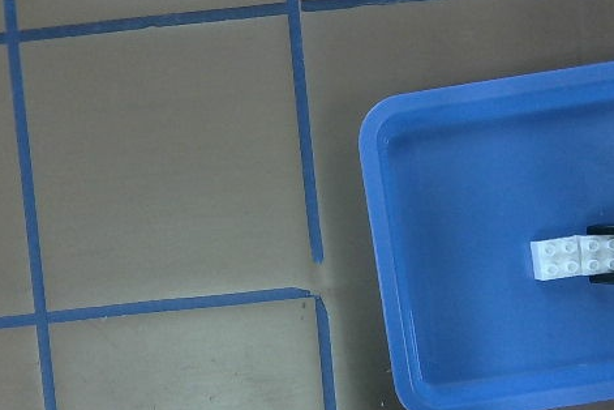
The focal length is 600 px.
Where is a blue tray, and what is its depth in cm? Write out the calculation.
Position in the image: (480, 169)
Opposite edges: (547, 73), (595, 399)
Span in pixels = √((595 - 547)² + (399 - 73)²) = 330 px
Real span ≈ 26.2 cm
Depth = focal length · real span / span in pixels = 600 · 26.2 / 330 = 47.6 cm
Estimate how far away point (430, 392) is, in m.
0.508
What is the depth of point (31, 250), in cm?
51.9
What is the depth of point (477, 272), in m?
0.512
